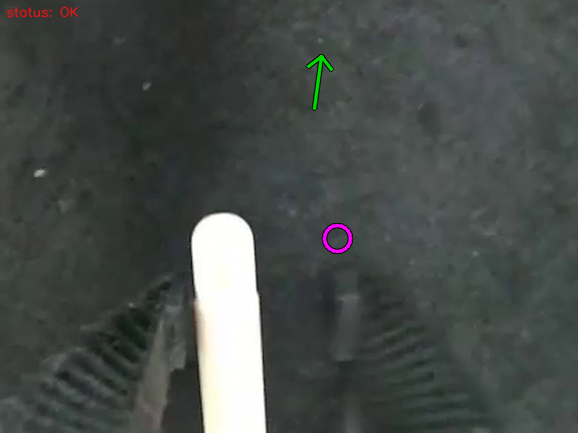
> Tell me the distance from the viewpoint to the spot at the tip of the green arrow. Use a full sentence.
From where the picture was taken, the spot at the tip of the green arrow is about 0.111 meters away.
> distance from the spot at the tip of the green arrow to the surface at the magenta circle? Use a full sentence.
distance from the spot at the tip of the green arrow to the surface at the magenta circle is roughly 0.035 meters
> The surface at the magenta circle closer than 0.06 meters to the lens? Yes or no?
No
